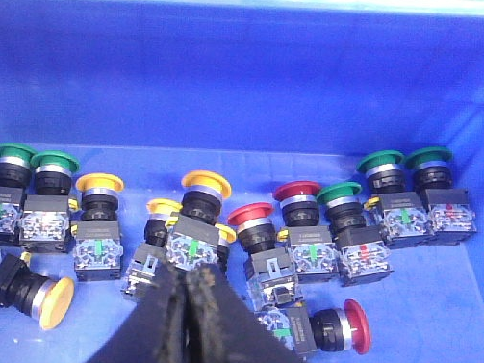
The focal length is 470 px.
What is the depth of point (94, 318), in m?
0.349
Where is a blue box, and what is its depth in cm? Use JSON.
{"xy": [266, 84], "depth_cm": 35.3}
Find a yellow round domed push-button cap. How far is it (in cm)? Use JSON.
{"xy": [59, 298], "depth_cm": 32.8}
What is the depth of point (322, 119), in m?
0.390
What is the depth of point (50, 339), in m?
0.340
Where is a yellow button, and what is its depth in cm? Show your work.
Position in the image: (94, 180)
Opposite edges: (76, 182), (122, 182)
Apparent size = 122 - 76 = 46 px
True size ≈ 3.6 cm
Distance = focal length × true size / apparent size = 470 × 3.6 / 46 = 36.8 cm
